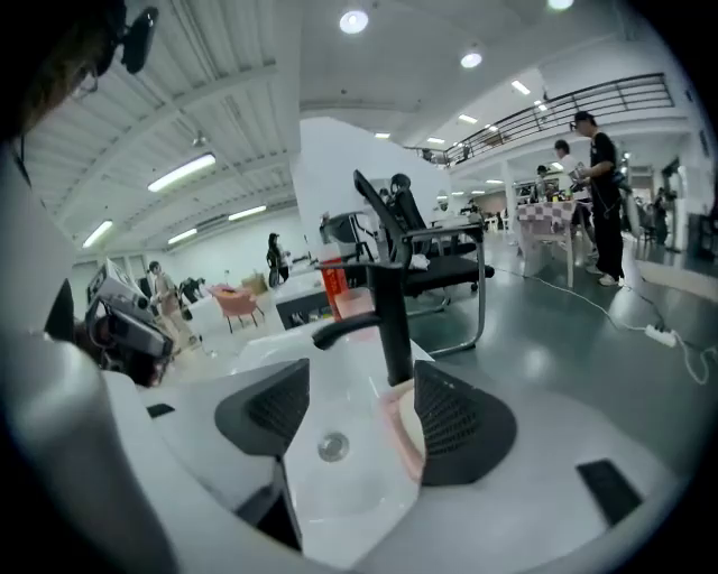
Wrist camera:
From the camera, how far is the pink dish @ (405, 435) in m? Leave out the unit.
0.165
What distance is the spot at (350, 177) from the camera at in m? Leave out the unit.
3.015
Straight-line distance, the pink dish @ (405, 435) to the spot at (447, 313) in m? Leave out the unit.
1.325
Camera distance of the spot at (327, 126) in m? Leave out the unit.
2.625
Kindly provide the distance between the spot at (304, 345) and the spot at (350, 177). Give it in m. Leave out the unit.
3.409
